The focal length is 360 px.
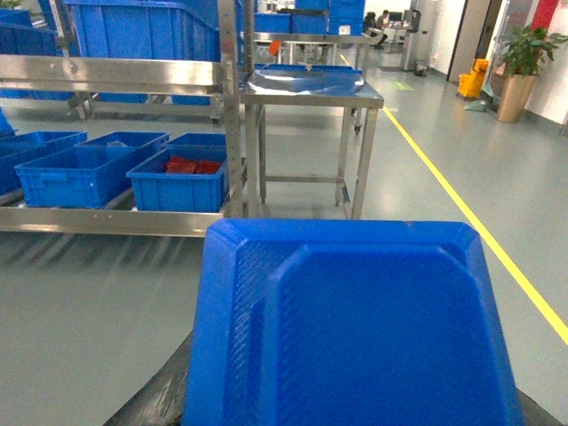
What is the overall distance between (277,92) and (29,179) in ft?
3.349

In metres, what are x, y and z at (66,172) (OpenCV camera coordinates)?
(-0.880, -0.189, 1.383)

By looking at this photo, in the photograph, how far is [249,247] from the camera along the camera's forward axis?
74 mm

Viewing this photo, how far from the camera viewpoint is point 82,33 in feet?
3.530

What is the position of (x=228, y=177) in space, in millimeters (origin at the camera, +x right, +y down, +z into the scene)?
(-274, -189, 1526)

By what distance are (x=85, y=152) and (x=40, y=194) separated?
1.387 feet

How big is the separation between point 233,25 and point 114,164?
78.5 cm

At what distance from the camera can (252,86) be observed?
148.1 cm

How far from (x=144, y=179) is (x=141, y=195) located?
0.227 feet

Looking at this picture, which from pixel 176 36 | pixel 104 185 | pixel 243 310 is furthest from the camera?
pixel 104 185

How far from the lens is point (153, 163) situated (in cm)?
158.7

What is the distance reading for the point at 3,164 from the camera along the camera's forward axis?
58.40 inches

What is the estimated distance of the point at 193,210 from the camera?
1423 millimetres

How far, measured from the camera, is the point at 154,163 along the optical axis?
159.8cm

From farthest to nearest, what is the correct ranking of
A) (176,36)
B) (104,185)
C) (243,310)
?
(104,185) > (176,36) > (243,310)

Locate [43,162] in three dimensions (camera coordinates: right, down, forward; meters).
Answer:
(-1.052, -0.247, 1.500)

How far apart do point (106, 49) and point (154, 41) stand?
15.6cm

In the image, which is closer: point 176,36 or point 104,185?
point 176,36

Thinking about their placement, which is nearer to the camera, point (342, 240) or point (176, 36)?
point (342, 240)

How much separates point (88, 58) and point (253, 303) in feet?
4.294

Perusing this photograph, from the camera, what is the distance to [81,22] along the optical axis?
1.065 metres

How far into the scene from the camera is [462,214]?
2.266m

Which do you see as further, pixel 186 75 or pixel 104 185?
pixel 104 185
